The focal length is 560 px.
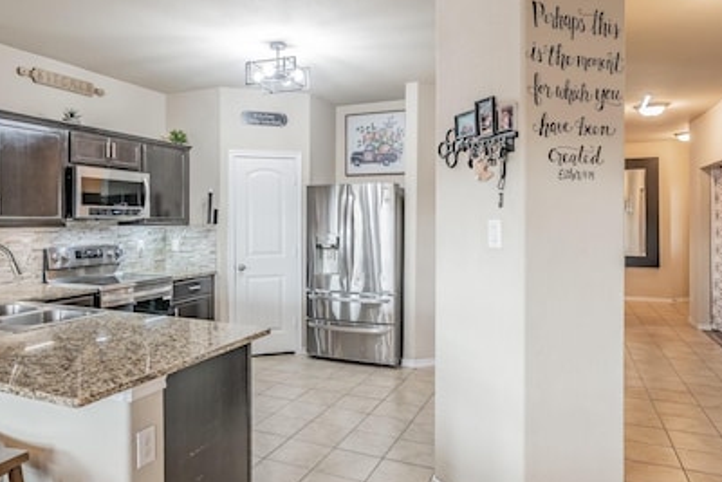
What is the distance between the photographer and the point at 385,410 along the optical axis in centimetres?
396

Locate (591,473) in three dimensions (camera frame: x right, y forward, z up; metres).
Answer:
(0.90, 2.36, -0.92)

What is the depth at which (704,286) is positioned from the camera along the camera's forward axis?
7.15 m

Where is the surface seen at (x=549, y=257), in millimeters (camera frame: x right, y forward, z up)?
(705, 2225, -59)

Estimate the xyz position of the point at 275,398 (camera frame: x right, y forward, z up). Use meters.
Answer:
(-0.65, 4.14, -1.16)

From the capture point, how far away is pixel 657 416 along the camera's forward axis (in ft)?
13.3

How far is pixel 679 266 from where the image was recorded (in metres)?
8.94

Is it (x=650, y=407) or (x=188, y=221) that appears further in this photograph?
(x=188, y=221)

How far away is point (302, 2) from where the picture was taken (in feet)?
10.2

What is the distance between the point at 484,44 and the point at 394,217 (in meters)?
2.77

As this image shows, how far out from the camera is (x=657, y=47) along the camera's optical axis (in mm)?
4138

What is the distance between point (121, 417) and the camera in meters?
1.69

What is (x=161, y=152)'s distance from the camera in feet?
15.5

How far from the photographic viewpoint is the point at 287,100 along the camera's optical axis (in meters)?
5.37

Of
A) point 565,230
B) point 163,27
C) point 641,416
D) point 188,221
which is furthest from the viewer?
point 188,221

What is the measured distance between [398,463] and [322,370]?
6.24ft

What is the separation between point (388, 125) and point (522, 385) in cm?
407

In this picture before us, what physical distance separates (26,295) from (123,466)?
226cm

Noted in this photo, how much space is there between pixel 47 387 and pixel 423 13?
2849 mm

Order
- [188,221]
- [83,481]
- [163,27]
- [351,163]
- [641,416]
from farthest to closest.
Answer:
1. [351,163]
2. [188,221]
3. [641,416]
4. [163,27]
5. [83,481]

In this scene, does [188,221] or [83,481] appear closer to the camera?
[83,481]

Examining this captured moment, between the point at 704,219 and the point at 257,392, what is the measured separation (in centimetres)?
568

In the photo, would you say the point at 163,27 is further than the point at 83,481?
Yes
